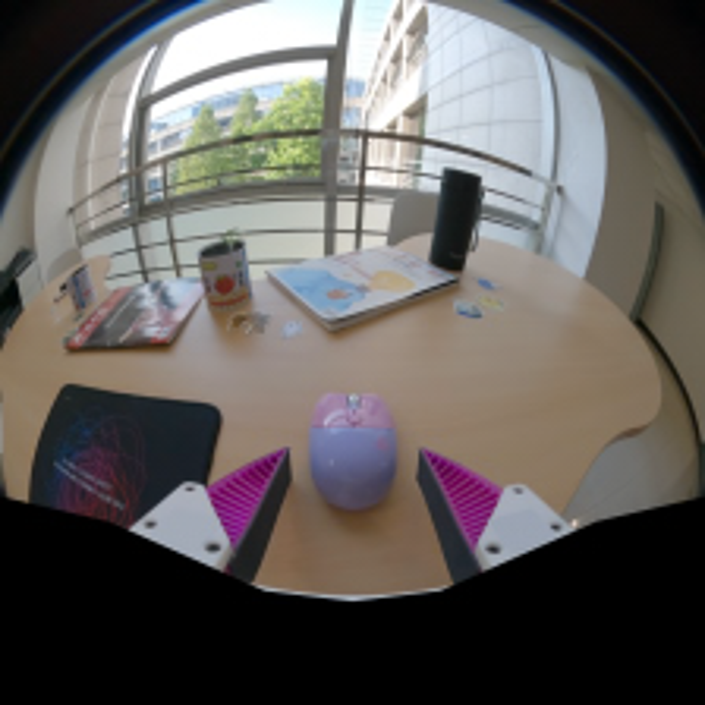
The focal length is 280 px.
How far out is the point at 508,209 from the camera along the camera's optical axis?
1.538 m

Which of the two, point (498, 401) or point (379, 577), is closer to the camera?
point (379, 577)

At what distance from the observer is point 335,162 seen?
1.317m

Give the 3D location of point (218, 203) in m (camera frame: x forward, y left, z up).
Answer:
(1.434, 0.868, 0.960)

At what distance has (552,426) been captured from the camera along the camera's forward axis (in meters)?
0.233

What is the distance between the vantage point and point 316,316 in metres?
0.350

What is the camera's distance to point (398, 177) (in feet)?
4.549

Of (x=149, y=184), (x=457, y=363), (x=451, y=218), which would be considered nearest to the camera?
(x=457, y=363)

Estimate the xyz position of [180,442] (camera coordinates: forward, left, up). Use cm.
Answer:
(19.8, 15.1, -8.0)

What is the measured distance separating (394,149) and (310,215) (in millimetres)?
667

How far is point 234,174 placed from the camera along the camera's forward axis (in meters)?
1.337

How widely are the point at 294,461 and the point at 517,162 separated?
8.115ft

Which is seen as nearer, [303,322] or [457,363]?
[457,363]

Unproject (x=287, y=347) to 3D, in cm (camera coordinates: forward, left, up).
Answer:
(30.9, 7.4, 0.4)

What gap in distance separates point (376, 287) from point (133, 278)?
231.9cm

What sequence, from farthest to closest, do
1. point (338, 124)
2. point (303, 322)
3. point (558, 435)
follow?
point (338, 124), point (303, 322), point (558, 435)

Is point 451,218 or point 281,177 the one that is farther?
point 281,177

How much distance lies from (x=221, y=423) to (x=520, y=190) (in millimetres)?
2144

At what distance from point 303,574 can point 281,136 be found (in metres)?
1.766

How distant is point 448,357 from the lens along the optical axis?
314 mm

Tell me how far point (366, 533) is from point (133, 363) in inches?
12.85

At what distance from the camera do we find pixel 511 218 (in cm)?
157.1

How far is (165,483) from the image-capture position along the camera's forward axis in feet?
0.541
